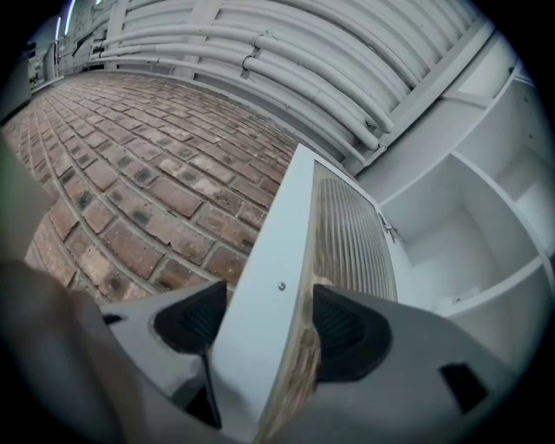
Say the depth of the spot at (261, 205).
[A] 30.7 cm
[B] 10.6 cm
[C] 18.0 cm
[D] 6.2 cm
[A] 30.7 cm
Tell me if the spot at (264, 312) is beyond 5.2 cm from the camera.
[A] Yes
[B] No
[A] Yes
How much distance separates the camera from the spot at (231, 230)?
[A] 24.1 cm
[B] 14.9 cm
[A] 24.1 cm
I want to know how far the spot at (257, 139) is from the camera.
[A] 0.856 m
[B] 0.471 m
[B] 0.471 m
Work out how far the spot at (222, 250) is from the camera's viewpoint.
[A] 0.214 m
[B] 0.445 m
[A] 0.214 m
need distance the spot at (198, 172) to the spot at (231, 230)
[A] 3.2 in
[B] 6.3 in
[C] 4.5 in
[B] 6.3 in
